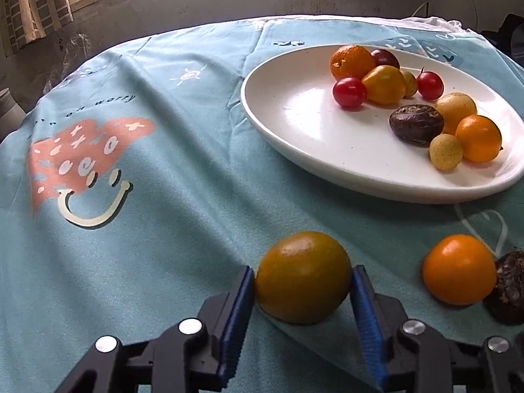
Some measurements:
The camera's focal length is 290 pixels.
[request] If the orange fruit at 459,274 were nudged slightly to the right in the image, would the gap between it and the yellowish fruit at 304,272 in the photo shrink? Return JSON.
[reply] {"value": "no"}
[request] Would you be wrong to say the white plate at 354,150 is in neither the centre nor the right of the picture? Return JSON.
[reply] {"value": "yes"}
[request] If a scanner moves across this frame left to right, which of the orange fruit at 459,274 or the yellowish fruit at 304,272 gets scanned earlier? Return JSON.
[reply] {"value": "the yellowish fruit"}
